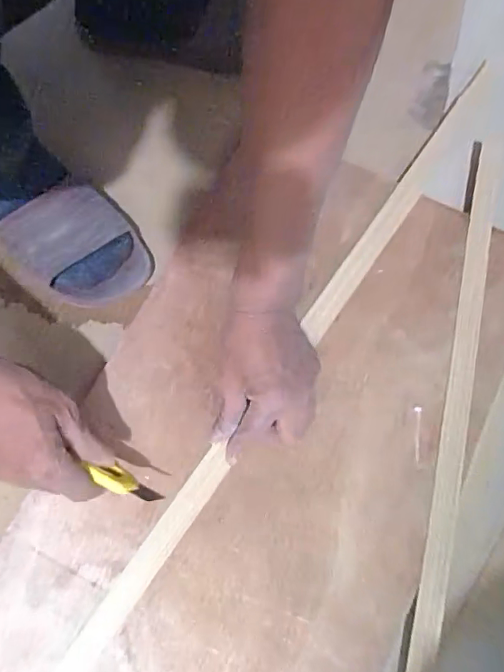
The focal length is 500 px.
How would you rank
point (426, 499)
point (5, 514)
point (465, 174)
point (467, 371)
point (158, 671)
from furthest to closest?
1. point (465, 174)
2. point (467, 371)
3. point (426, 499)
4. point (5, 514)
5. point (158, 671)

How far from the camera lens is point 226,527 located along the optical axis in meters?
0.419

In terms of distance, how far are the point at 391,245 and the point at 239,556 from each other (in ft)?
1.120

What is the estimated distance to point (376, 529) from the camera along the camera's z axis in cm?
43.6

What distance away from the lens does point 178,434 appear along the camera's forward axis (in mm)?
439

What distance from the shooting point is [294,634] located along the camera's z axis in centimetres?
39.7

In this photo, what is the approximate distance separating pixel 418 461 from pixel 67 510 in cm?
31.6

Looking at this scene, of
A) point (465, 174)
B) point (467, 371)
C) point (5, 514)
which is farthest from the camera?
point (465, 174)

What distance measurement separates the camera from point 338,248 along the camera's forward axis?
53.4 cm

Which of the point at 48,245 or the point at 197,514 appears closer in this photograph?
the point at 197,514

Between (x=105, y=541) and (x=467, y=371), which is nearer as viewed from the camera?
(x=105, y=541)

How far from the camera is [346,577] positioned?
0.418 meters

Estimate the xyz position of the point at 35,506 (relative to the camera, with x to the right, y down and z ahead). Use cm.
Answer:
(-18.5, 14.7, 39.4)

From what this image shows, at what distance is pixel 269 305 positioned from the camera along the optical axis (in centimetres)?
40.2

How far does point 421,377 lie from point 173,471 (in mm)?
251

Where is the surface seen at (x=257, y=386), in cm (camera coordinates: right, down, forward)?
(0.3, 4.2, 39.4)

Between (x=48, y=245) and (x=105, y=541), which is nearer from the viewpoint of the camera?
(x=105, y=541)

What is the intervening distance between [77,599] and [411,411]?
341mm

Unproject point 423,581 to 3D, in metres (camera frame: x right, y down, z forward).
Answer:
(0.143, 0.211, 0.428)

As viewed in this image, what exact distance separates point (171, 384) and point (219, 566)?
0.541 feet

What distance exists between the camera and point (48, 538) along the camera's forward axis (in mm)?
388

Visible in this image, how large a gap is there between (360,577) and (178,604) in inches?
6.11

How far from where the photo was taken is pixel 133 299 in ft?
1.597
